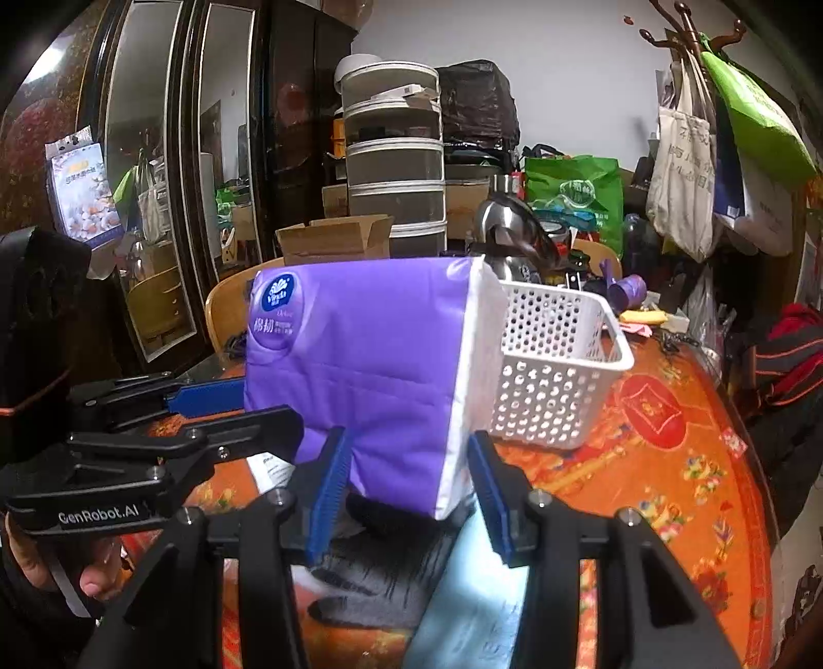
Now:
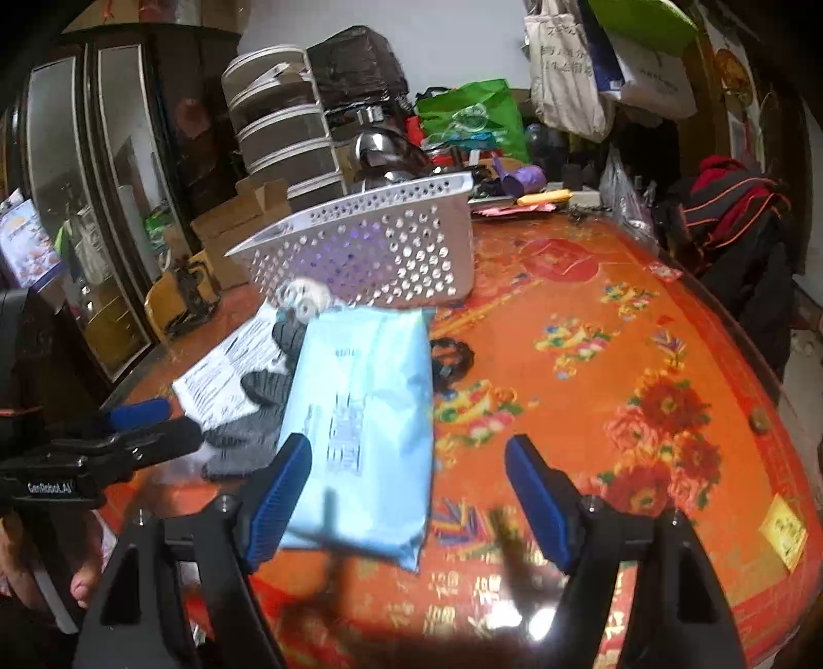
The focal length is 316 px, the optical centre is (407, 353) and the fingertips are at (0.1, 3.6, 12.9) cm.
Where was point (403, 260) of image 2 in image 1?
[543, 409]
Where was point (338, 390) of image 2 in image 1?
[505, 597]
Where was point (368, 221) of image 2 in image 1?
[527, 366]
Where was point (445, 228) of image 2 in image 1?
[595, 394]
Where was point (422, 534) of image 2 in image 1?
out of view
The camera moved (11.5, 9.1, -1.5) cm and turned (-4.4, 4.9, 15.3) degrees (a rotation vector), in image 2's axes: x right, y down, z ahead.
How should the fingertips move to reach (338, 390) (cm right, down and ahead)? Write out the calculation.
Same point in image 1: (505, 597)
Lens distortion: too large to triangulate
Estimated depth ≈ 16.7 cm
Right of the camera ≈ -3.8 cm
Down from the camera ≈ 2.0 cm
Offset = (right, down, depth) − fingertips = (-3.8, 2.0, 16.7) − (0.1, 3.6, 12.9) = (-3.9, -1.6, 3.8) cm
Would the fingertips close on that exact spot? no
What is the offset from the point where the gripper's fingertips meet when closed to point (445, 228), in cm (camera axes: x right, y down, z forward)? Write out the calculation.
Same point in image 1: (595, 394)
Lens distortion: too large to triangulate
Estimated depth ≈ 27.9 cm
Right of the camera ≈ 3.5 cm
Down from the camera ≈ -11.7 cm
Offset = (right, down, depth) − fingertips = (3.5, -11.7, 27.9) − (0.1, 3.6, 12.9) = (3.4, -15.3, 15.0) cm
Would the fingertips close on that exact spot? no
